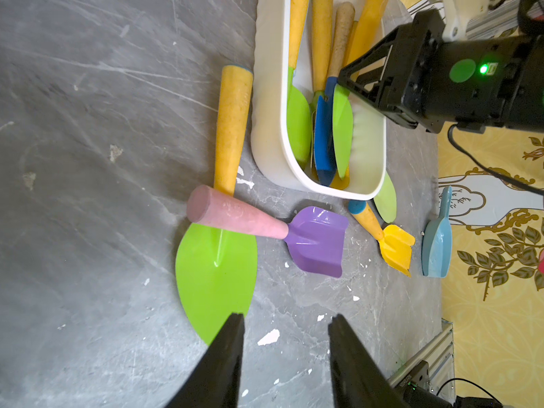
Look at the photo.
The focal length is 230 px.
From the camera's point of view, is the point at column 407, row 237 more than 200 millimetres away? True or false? true
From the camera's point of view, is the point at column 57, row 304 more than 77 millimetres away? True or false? true
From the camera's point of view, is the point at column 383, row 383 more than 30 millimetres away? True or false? true
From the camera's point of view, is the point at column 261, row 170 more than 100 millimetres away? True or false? true
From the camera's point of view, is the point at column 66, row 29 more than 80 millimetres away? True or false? true
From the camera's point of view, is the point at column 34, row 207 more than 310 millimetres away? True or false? false
